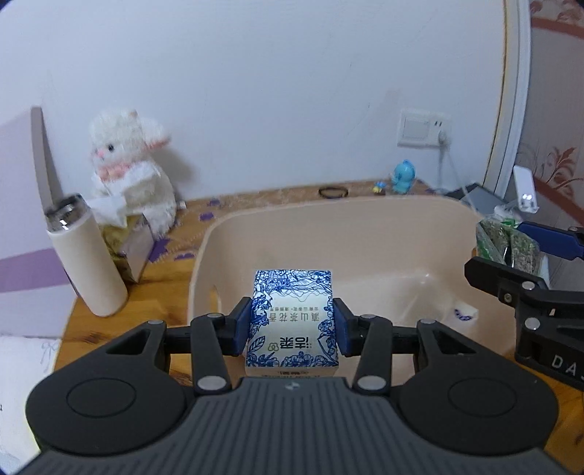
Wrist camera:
Input: please estimate depth for the point at (x=131, y=402)
Output: 4.6 cm
Input: please estimate depth for the beige tub at (x=365, y=233)
Output: 30.7 cm
Input: please estimate depth for the wall socket at (x=426, y=130)
Output: 59.1 cm
Input: please estimate depth for the blue-and-white box at (x=292, y=325)
Output: 13.4 cm
Input: please estimate depth for the white plush toy at (x=132, y=175)
Output: 36.7 cm
Input: please estimate depth for the wooden table at (x=87, y=329)
Output: 27.2 cm
